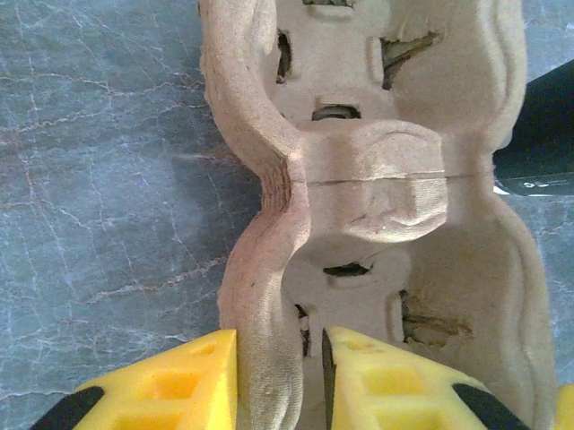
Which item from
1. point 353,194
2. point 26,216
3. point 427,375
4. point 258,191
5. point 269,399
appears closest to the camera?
point 427,375

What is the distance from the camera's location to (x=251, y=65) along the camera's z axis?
0.315 feet

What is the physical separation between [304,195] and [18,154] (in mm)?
114

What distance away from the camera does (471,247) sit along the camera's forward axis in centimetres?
13.3

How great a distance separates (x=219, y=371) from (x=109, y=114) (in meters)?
0.123

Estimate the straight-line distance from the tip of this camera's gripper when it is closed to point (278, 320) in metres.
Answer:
0.009

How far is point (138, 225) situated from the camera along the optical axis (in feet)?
0.486

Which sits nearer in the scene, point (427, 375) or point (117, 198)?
point (427, 375)

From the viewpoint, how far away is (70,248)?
0.454 feet

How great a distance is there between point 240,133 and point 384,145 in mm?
43

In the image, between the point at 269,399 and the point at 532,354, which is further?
the point at 532,354

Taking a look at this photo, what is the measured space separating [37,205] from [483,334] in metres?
0.176

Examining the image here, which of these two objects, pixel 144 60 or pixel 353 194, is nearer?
pixel 353 194

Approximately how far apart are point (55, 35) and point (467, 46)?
0.158 meters

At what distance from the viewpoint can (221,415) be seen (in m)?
0.064

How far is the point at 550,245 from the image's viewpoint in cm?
24.6

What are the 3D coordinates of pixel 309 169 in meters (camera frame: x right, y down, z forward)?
(0.008, -0.014, 0.104)

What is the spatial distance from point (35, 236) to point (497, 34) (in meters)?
0.181

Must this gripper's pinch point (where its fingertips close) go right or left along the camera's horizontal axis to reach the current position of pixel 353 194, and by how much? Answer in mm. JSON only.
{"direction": "right", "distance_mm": 21}

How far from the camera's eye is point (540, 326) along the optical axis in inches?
4.56

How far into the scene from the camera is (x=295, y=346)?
92 mm

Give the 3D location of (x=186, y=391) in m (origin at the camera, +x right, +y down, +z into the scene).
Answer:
(-0.020, 0.036, 0.072)

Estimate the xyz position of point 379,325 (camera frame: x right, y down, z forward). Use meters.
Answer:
(0.042, 0.047, 0.151)

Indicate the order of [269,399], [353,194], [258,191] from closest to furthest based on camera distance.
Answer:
[269,399] → [353,194] → [258,191]

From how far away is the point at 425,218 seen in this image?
4.48 inches

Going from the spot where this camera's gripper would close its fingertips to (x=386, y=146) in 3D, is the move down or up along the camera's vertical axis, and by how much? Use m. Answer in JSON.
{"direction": "up", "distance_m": 0.056}

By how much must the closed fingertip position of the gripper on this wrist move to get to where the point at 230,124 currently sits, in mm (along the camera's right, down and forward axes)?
(-16, -61, 8)
